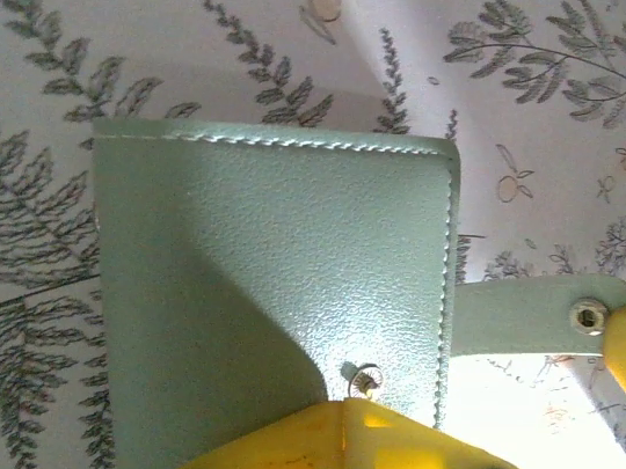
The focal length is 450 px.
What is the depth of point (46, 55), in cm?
7.5
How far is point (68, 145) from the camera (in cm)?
7.8
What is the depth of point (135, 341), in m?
0.076
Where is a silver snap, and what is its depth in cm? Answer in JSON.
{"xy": [588, 315], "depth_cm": 11.5}
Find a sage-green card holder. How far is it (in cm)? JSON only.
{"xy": [278, 259], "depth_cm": 8.1}
